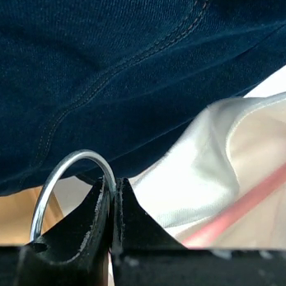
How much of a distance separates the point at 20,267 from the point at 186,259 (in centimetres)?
1.8

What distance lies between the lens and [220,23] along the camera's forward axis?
0.141 metres

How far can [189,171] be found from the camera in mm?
188

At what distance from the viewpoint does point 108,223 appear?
9.9 centimetres

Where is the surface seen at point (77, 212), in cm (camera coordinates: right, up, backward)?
(-2.1, -2.2, -10.1)

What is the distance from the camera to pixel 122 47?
0.138 metres

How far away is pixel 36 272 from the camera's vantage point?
3.9cm

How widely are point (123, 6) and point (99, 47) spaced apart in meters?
0.024

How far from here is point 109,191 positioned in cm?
12.2

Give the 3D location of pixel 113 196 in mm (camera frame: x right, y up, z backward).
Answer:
(-11, -20, -118)

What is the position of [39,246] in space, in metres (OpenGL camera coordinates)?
(-0.024, -0.024, -0.074)

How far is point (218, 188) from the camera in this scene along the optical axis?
189 millimetres

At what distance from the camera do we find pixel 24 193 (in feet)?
1.593

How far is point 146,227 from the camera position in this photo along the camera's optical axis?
88 millimetres

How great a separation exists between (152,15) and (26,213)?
1.408 feet
